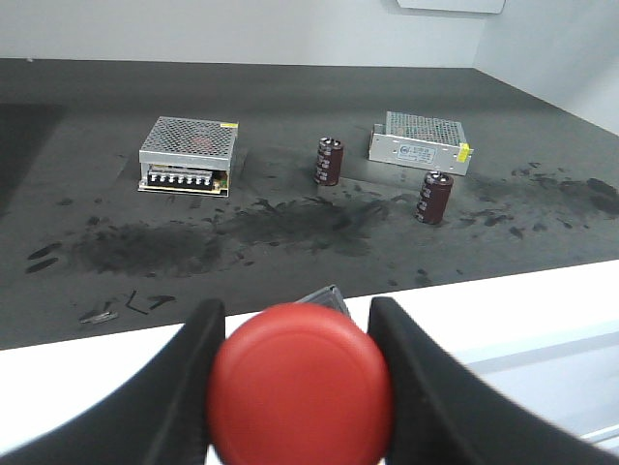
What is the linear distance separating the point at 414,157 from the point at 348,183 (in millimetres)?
112

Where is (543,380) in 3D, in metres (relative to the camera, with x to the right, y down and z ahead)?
(0.214, 0.148, 0.422)

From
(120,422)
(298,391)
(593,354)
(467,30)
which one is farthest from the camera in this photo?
(467,30)

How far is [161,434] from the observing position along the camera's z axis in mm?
65

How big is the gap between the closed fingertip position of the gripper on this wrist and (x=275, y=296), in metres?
0.28

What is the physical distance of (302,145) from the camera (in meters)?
0.67

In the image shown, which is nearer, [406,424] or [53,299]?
[406,424]

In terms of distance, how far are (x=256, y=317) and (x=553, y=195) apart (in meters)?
0.62

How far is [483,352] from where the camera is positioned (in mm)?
358

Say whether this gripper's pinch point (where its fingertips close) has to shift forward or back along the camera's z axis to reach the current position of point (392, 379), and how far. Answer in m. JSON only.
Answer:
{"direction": "back", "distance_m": 0.025}

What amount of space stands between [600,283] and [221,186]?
1.233ft

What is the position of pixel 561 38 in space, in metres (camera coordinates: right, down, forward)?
(0.520, -0.342, 0.953)

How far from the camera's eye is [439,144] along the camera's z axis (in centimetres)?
62.3

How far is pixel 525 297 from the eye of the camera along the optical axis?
0.40 m

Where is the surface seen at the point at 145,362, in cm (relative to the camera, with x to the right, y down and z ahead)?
(-9.6, 9.5, 30.1)

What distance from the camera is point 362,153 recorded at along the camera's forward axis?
0.67 metres

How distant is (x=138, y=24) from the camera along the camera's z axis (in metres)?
0.91

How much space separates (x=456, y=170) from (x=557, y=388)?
29.2 cm

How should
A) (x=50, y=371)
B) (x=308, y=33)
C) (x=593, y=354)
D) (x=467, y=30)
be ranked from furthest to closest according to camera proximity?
(x=467, y=30) → (x=308, y=33) → (x=593, y=354) → (x=50, y=371)

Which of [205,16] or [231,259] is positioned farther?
[205,16]

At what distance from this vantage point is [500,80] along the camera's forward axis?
3.625ft

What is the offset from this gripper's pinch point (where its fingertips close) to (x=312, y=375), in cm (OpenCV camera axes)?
(0.2, 0.1, -3.1)

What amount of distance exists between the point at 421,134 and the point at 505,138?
0.709 ft

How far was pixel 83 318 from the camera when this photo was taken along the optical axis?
35.5cm

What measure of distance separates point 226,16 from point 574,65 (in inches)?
26.87

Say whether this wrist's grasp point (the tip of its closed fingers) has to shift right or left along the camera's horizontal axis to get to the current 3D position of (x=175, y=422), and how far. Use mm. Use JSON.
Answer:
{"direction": "left", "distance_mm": 18}

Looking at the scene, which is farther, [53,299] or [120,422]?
[53,299]
